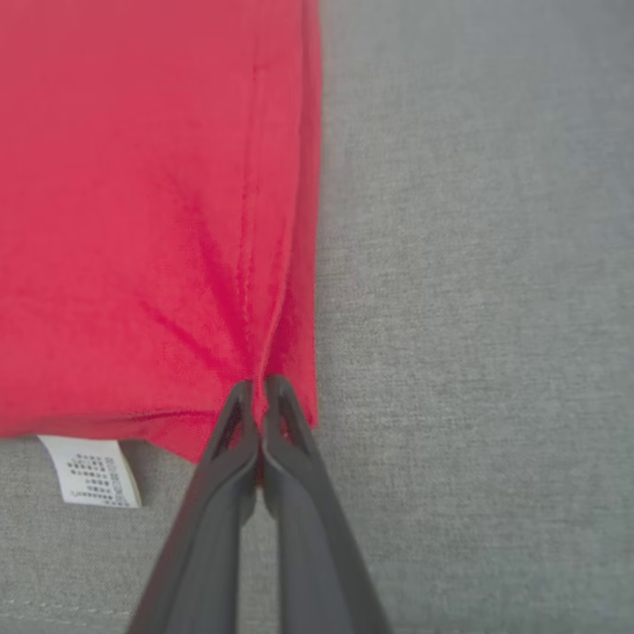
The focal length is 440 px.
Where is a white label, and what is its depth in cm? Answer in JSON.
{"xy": [93, 470], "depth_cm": 12.6}
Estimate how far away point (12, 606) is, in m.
0.125
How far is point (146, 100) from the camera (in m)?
0.162
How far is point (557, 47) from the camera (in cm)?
13.4
